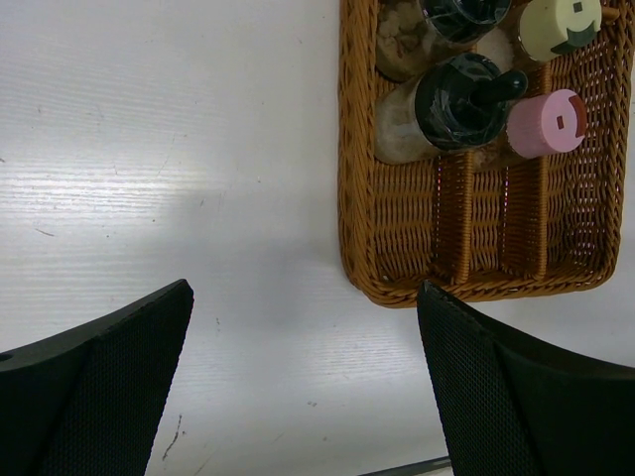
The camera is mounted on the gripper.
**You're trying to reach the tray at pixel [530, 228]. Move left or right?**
Right

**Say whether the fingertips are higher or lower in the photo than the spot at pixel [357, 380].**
Higher

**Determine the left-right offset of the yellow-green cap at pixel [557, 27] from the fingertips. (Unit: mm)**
Right by 179mm

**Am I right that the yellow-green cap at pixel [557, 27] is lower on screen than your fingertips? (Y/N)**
N

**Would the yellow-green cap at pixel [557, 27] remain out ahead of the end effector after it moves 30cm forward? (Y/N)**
N

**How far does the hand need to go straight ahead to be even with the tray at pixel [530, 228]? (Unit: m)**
0.166m

